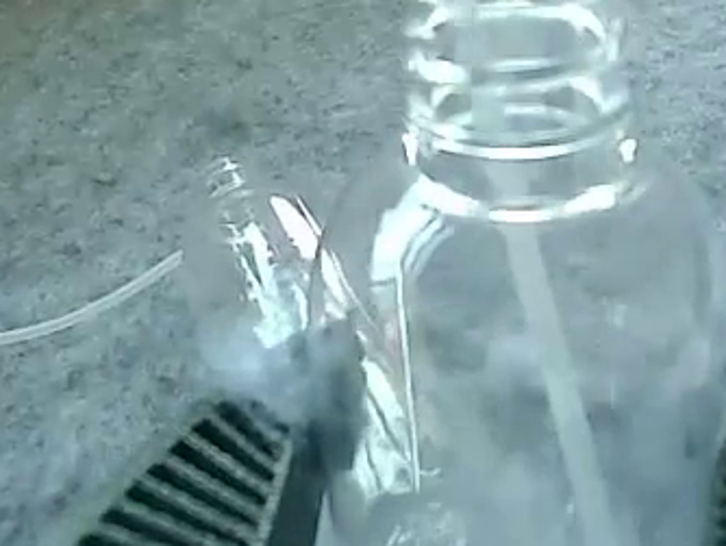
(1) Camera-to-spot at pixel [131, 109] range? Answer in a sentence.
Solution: The depth at the spot at pixel [131, 109] is 0.310 m.
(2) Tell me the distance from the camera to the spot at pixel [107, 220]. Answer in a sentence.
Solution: From the lens, the spot at pixel [107, 220] is about 0.277 m away.
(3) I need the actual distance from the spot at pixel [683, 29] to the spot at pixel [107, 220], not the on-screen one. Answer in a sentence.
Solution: The spot at pixel [107, 220] lies at a distance from the spot at pixel [683, 29] of about 0.185 m.
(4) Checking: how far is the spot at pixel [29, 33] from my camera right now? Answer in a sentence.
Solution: From the lens, the spot at pixel [29, 33] is about 0.347 m away.
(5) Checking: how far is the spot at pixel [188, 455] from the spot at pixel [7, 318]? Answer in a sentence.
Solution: The Euclidean distance from the spot at pixel [188, 455] to the spot at pixel [7, 318] measures 0.172 m.
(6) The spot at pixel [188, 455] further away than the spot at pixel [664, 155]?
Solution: no
